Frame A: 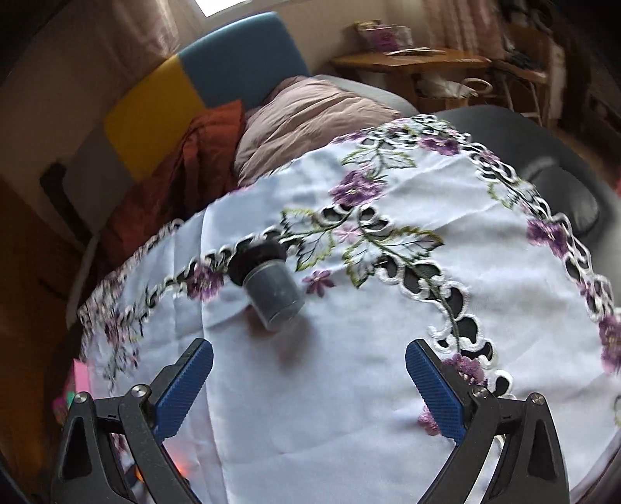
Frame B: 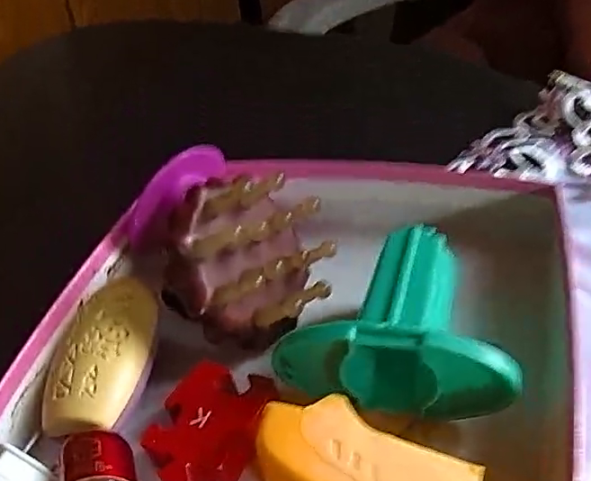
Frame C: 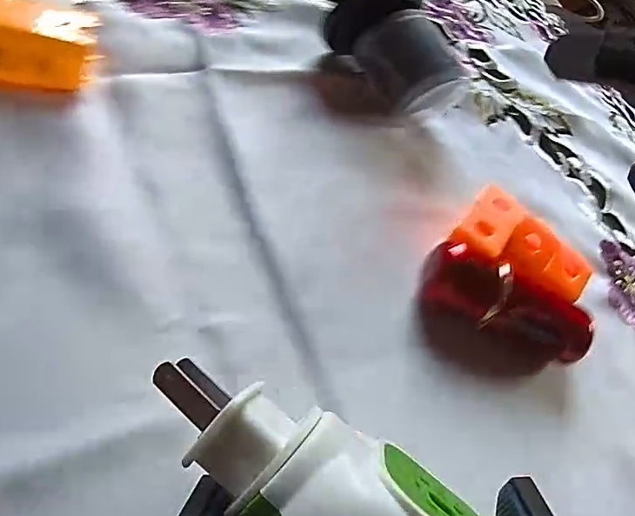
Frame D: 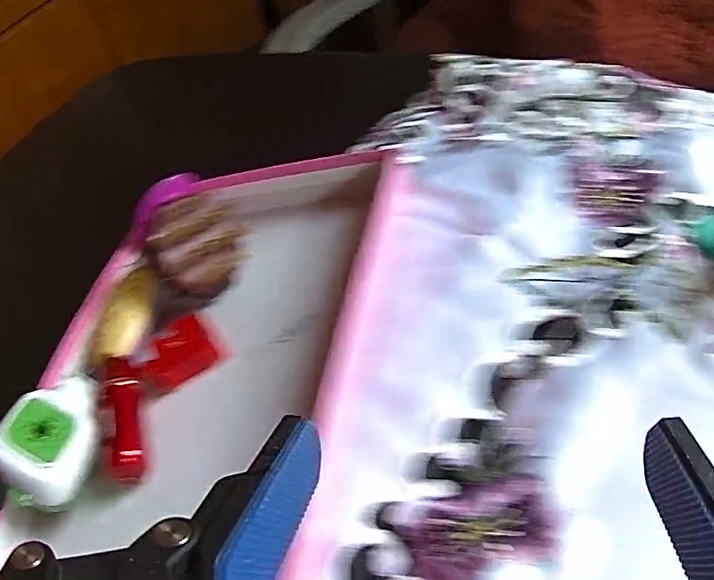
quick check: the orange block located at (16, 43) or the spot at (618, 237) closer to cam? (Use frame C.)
the orange block located at (16, 43)
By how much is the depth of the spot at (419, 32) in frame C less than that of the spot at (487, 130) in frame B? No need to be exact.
0.09 meters
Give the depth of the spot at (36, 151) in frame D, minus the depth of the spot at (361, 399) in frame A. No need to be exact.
0.53 meters
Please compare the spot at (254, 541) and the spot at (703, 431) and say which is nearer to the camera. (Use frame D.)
the spot at (254, 541)
